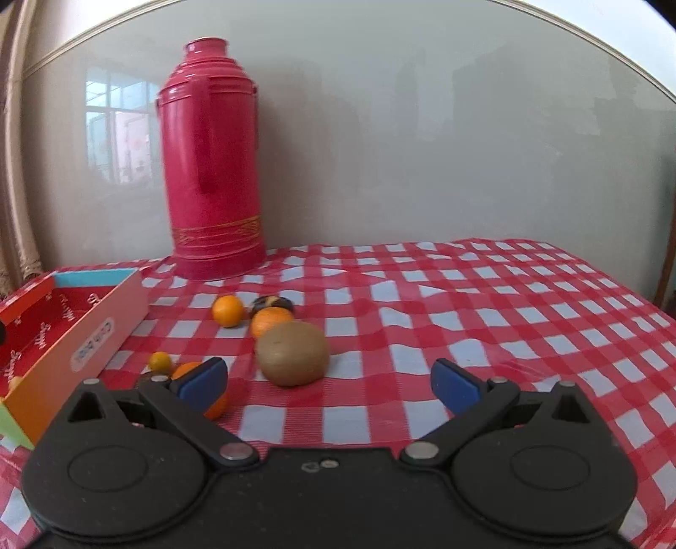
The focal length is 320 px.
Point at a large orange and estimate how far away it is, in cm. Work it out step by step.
Pixel: (268, 317)
Opposite edges: (250, 328), (287, 310)
Apparent span = √((287 − 250)² + (328 − 310)²) = 41 px
Actual span ≈ 3.7 cm
Depth = focal length × actual span / apparent span = 320 × 3.7 / 41 = 28.9 cm
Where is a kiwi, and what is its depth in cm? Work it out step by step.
Pixel: (292, 353)
Opposite edges: (257, 360), (329, 347)
Apparent span = √((329 − 257)² + (360 − 347)²) = 73 px
Actual span ≈ 5.5 cm
Depth = focal length × actual span / apparent span = 320 × 5.5 / 73 = 24.1 cm
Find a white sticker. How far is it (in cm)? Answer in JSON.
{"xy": [80, 357], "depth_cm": 20.5}
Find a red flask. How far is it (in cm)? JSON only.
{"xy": [207, 98], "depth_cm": 31.0}
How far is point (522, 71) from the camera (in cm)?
44.0
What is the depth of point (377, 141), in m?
0.510
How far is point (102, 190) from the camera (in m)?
0.516
